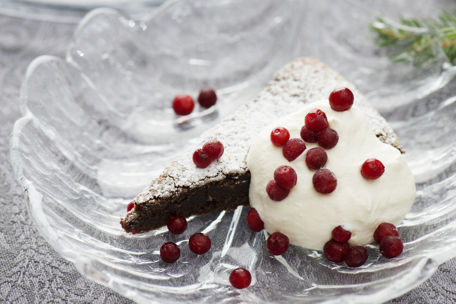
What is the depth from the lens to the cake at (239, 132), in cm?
62.9
